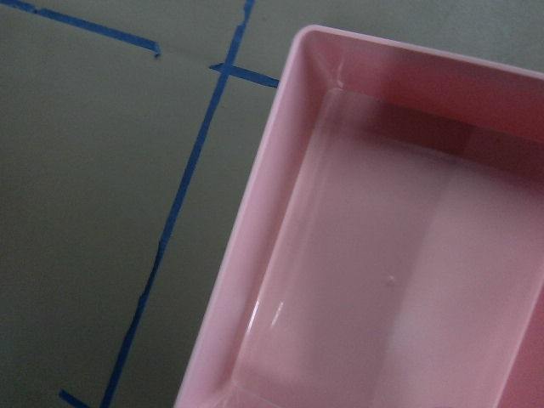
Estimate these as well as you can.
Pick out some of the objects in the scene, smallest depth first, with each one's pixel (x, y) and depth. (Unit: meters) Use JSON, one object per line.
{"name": "pink plastic bin", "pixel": [385, 249], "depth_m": 0.355}
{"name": "blue tape", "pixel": [260, 79], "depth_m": 0.394}

